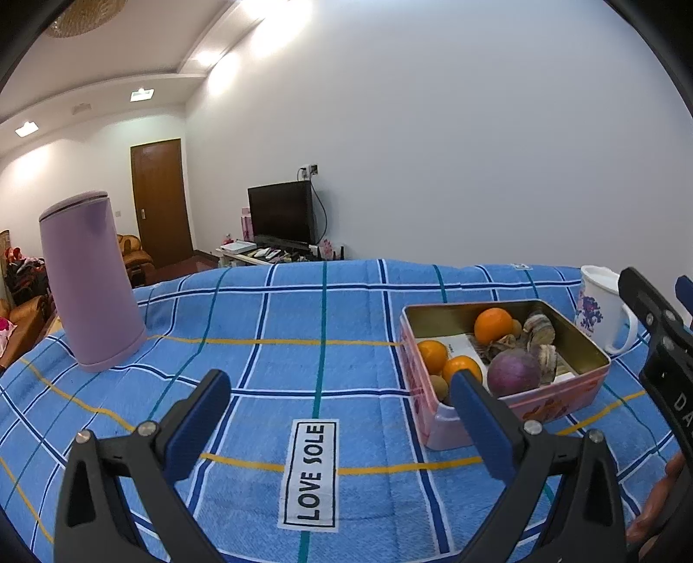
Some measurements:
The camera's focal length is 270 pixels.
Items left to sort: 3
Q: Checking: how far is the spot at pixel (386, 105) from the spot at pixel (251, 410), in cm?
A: 157.6 centimeters
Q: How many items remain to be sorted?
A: There are 3 items left to sort.
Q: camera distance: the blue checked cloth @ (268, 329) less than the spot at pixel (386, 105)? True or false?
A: true
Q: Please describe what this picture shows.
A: The picture shows dark gripper fingers in front of a surface covered with a blue checked cloth, on which stand a tall lilac cylinder, a pink container holding orange fruit and a purple round item, a white mug and a label, with a television and a brown door in the room behind.
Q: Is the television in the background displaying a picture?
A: No, the television screen is dark.
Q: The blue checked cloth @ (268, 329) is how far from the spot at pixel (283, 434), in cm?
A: 15.4 centimeters
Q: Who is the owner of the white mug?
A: The owner of the mug cannot be determined from the photo.
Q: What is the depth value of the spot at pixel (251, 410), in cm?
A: 21.1 centimeters
